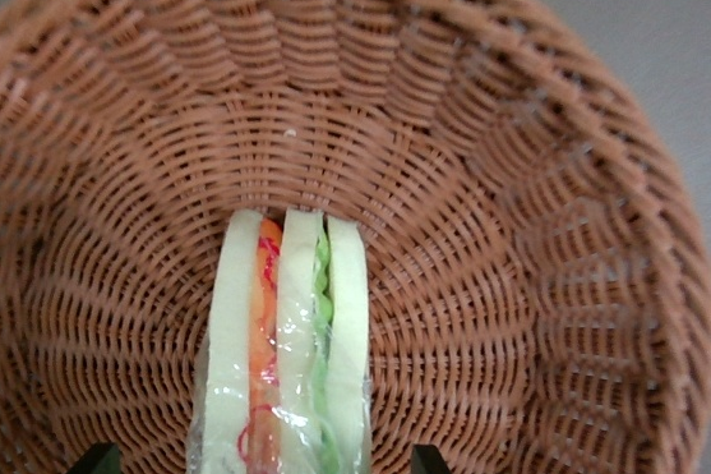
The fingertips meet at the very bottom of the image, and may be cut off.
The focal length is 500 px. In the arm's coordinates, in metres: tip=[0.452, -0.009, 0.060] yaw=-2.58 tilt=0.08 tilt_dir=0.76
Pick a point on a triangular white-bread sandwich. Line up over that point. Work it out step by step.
Triangular white-bread sandwich: at (284, 415)
Going straight down, the gripper lands at: (269, 452)
Gap right in the picture ≈ 0.007 m
Gap up in the picture ≈ 0.023 m
Picture right, in the arm's axes = (cos(yaw), sin(yaw)) = (cos(-2.58), sin(-2.58)) = (-0.846, -0.533)
Picture up, in the arm's axes = (-sin(yaw), cos(yaw)) = (0.533, -0.846)
Move = gap right × picture right + gap up × picture up = 0.007 × (-0.846, -0.533) + 0.023 × (0.533, -0.846) = (0.006, -0.023) m
New position = tip + move = (0.452, -0.009) + (0.006, -0.023) = (0.458, -0.032) m
Length of the move = √(0.006² + (-0.023)²) = 0.024 m
Lined up to begin with (within 0.02 m)? 0.024 ≥ 0.02, so no
